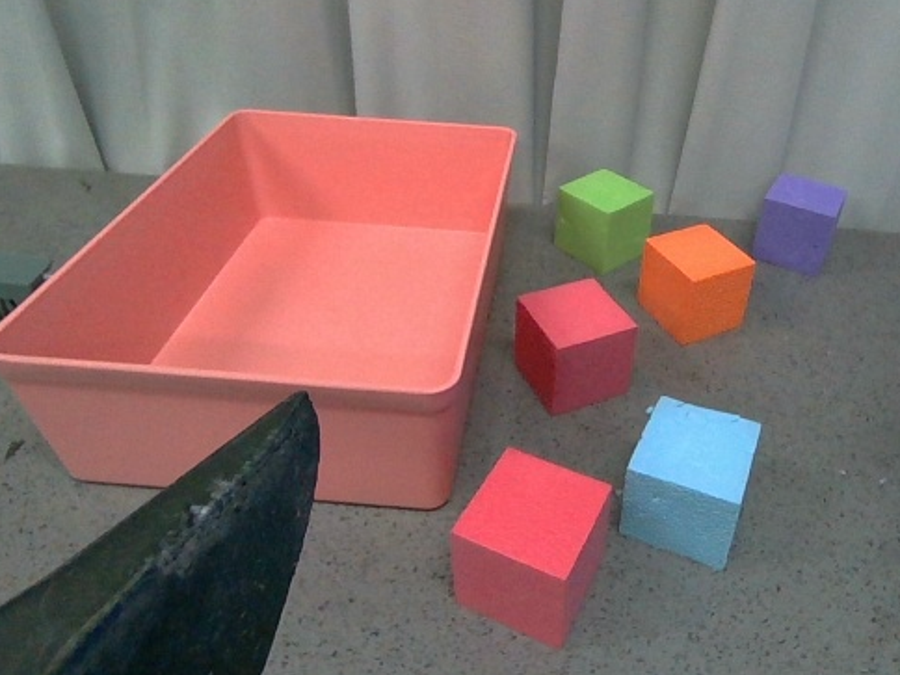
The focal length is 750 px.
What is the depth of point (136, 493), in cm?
41.9
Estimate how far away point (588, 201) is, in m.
0.618
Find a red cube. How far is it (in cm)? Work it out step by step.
Pixel: (529, 536)
Endpoints: (496, 619), (559, 468)
Size in the image = sqrt((559 - 496)^2 + (619 - 468)^2) = 164 px
Real size: about 7.8 cm
Distance = focal length * real size / size in the image = 750 * 7.8 / 164 = 35.7 cm
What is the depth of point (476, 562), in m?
0.346
